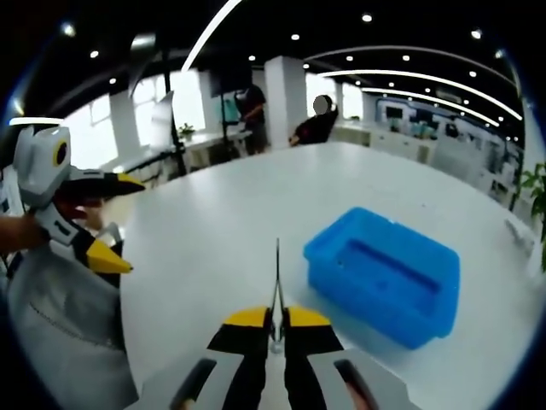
**Depth difference? point (409,138) vs. the tweezers at (276,278). I need it in metres. No need to be exact.**
1.5 m

**How far off is the container at (384,272) from point (254,137) (metres)? No need to be exact.**
2.5 m

**How far into the scene is the container at (384,272), counting from the camera (metres)? No need to be exact.**
0.2 m

**How far is point (254,137) from me, looking through this camera (metres)? No need to be exact.**
2.3 m

**Less than 0.079 m from the camera: is that where point (202,333) is? (Y/N)**
N

**Which object has the greater depth, point (308,123) or point (182,76)?**
point (182,76)

**Farther one, point (367,270) or point (278,96)?**
point (278,96)

